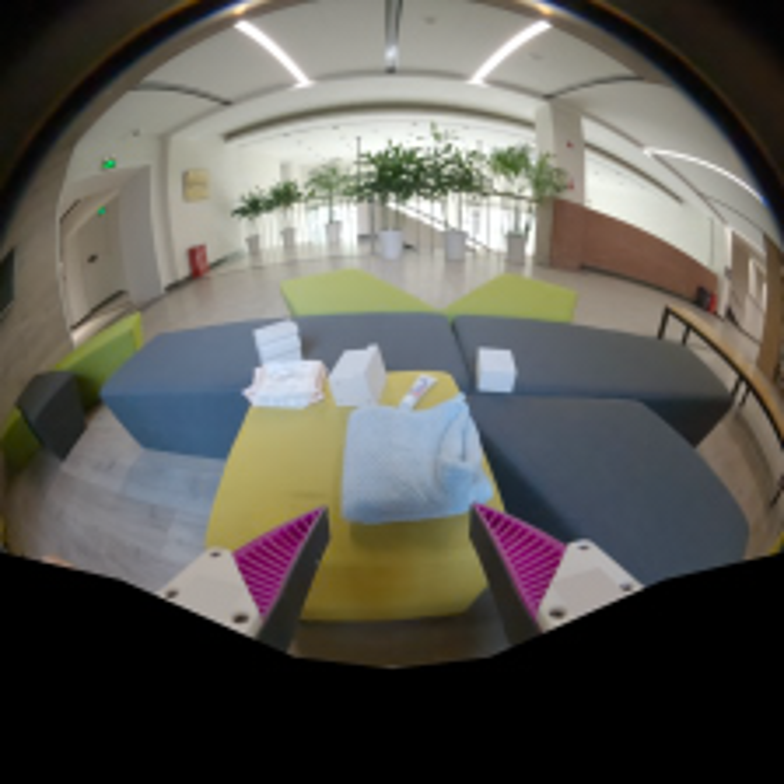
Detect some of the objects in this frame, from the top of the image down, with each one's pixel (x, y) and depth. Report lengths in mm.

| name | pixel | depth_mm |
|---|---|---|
| potted plant | [449, 169] | 3199 |
| potted plant | [523, 173] | 3125 |
| potted plant | [390, 176] | 3273 |
| potted plant | [327, 183] | 5003 |
| potted plant | [281, 197] | 5119 |
| potted plant | [257, 201] | 5068 |
| red fire extinguisher box | [197, 257] | 4173 |
| green ottoman | [348, 292] | 1323 |
| green ottoman | [505, 295] | 1306 |
| white box | [495, 369] | 644 |
| white box | [358, 376] | 518 |
| dark gray ottoman | [183, 390] | 728 |
| light blue towel | [397, 463] | 375 |
| yellow ottoman | [281, 463] | 449 |

